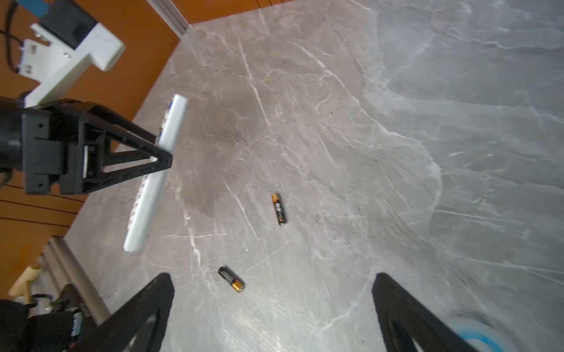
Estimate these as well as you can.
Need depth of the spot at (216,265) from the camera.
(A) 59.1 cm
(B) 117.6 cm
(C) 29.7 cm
C

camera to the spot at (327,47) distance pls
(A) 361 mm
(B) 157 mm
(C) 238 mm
A

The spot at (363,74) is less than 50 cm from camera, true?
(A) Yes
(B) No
A

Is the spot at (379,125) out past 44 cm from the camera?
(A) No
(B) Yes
A

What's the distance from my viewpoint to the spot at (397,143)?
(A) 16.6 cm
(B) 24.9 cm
B

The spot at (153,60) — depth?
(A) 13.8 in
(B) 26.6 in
B

